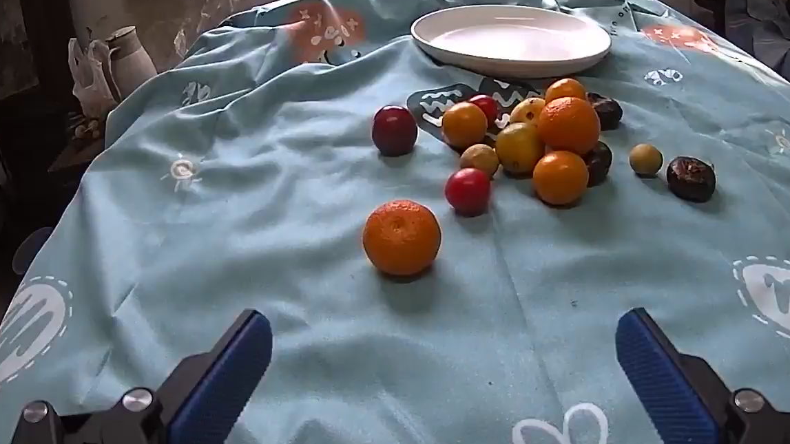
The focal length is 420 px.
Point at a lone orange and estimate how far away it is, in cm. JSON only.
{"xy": [402, 237], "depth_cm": 23.1}
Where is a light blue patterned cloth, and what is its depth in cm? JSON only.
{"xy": [319, 374], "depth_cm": 19.0}
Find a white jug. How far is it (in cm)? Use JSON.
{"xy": [127, 57], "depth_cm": 80.7}
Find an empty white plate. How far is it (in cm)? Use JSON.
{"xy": [510, 38], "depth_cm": 55.5}
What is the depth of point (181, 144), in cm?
34.9
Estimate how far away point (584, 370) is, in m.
0.184
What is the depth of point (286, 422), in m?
0.164
